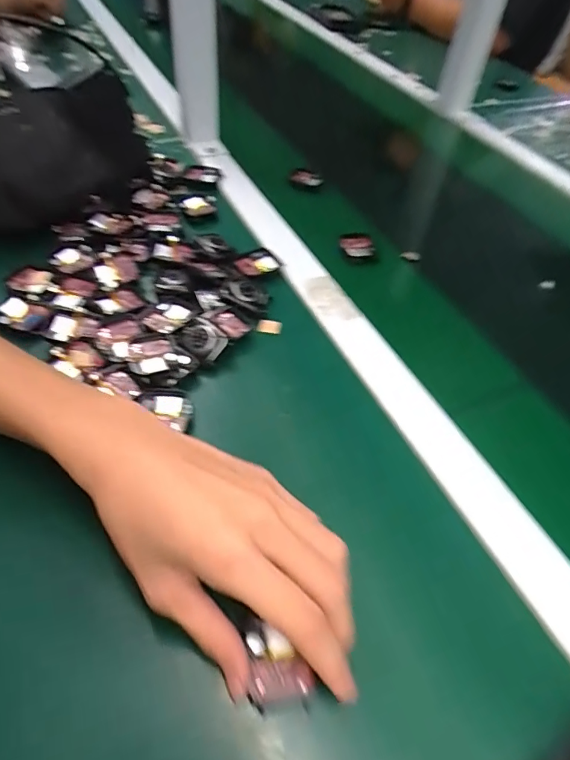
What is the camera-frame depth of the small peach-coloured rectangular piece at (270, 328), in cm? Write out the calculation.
Edges: (257, 325), (281, 328)
True size parallel to the image plane ≈ 2.2 cm
Apparent size = √((281 − 257)² + (328 − 325)²) = 24 px
Focal length ≈ 470 px
Distance from the camera = focal length × true size / apparent size = 470 × 2.2 / 24 = 43.1 cm
